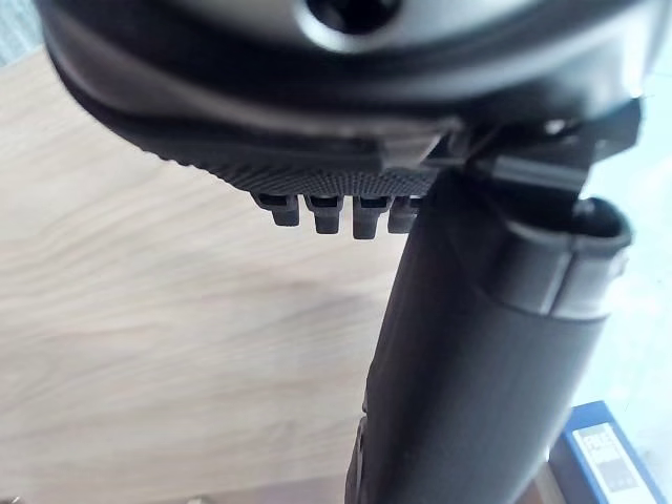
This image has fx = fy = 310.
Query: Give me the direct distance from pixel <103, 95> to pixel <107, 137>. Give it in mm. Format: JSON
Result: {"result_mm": 181}
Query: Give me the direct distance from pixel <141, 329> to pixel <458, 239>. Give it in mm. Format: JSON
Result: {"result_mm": 268}
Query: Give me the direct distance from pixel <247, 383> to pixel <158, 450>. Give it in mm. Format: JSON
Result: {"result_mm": 135}
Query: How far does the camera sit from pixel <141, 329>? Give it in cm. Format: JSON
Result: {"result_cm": 24.1}
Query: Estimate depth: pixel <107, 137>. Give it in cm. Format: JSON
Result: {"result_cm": 18.2}
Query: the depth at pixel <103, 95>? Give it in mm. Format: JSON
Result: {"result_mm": 45}
